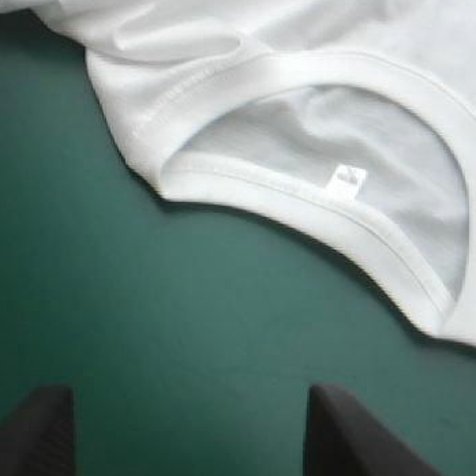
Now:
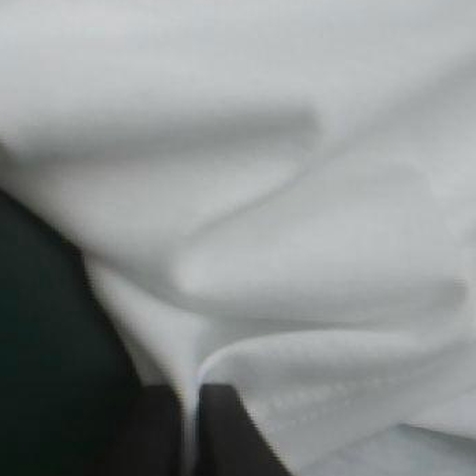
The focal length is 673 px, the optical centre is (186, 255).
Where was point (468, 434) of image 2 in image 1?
[270, 118]
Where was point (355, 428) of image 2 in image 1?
[213, 113]
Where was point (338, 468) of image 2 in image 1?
[212, 137]
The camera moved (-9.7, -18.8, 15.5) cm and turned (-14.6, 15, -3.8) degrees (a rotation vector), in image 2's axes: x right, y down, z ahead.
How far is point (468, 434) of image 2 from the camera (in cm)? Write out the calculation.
Match in image 1: (270, 118)
Lens distortion: small
Corrected for the turn = (270, 118) rotated by (14.6, -15, 3.8) degrees = (107, -75)
Parallax in y = -75 − 434 = -509 px
Pixels from centre = -75 − 255 = -330 px
Depth = (focal length × move down − pixels from centre × move ahead) ÷ parallax = (673 × (-18.8) − (-330) × 15.5) ÷ (-509) = (-12652.4 − (-5115)) ÷ (-509) = -7537.4 ÷ (-509) = 14.8 cm
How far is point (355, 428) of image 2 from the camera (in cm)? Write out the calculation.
Match in image 1: (213, 113)
Lens distortion: small
Corrected for the turn = (213, 113) rotated by (14.6, -15, 3.8) degrees = (44, -91)
Parallax in y = -91 − 428 = -519 px
Pixels from centre = -91 − 255 = -346 px
Depth = (focal length × move down − pixels from centre × move ahead) ÷ parallax = (673 × (-18.8) − (-346) × 15.5) ÷ (-519) = (-12652.4 − (-5363)) ÷ (-519) = -7289.4 ÷ (-519) = 14.0 cm
